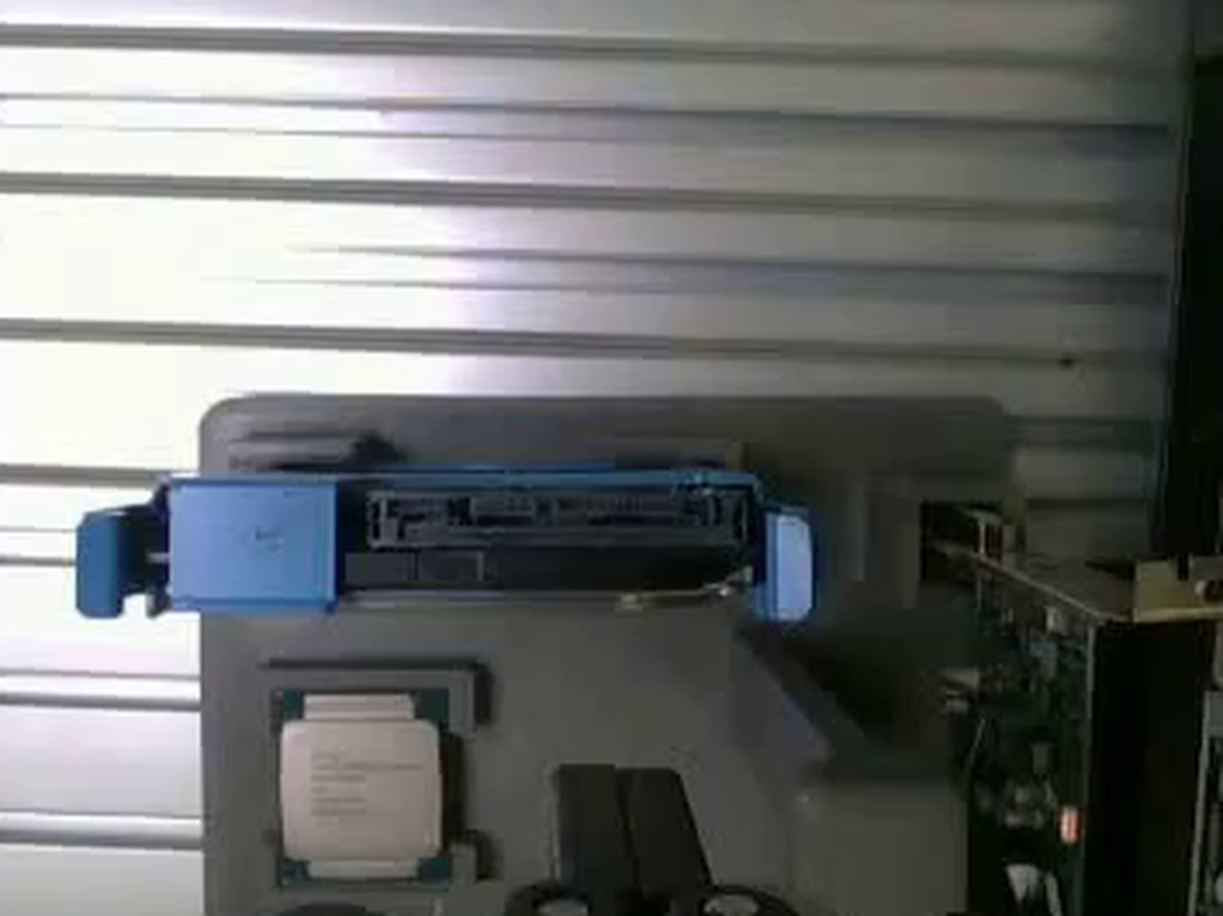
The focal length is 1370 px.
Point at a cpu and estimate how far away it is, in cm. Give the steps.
Pixel: (364, 779)
Edges: (281, 788), (447, 788)
Size in the image = 447 - 281 = 166 px
Physical size ≈ 4.3 cm
Depth = focal length * physical size / size in the image = 1370 * 4.3 / 166 = 35.5 cm
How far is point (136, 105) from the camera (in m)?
0.37
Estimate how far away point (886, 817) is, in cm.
22.9
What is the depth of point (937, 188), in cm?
36.7
